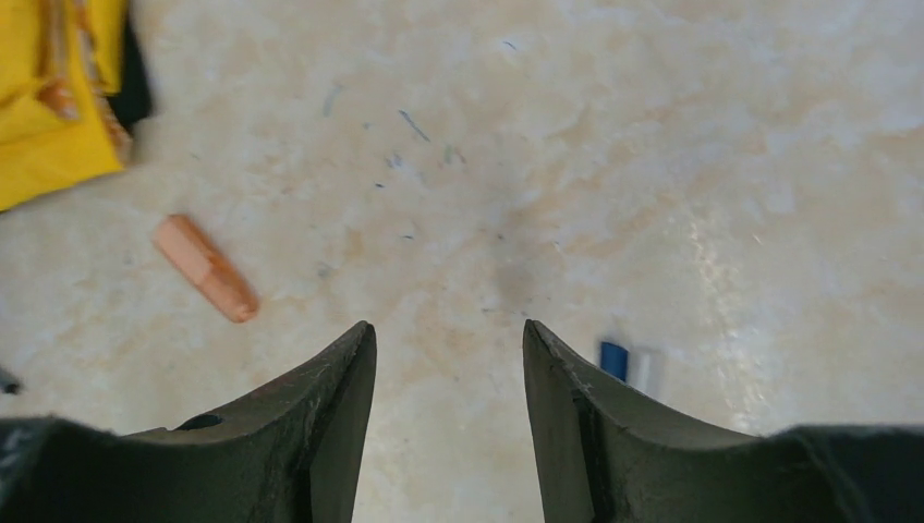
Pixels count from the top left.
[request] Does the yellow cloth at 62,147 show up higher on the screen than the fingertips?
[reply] Yes.
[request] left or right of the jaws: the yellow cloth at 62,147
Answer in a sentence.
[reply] To center on the yellow cloth at 62,147, the arm must translate left.
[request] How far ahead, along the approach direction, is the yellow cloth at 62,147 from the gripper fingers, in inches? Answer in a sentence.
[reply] Projected onto the approach axis, the distance from the fingertips to the yellow cloth at 62,147 comes to 6.7 in.
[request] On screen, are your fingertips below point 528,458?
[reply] No.
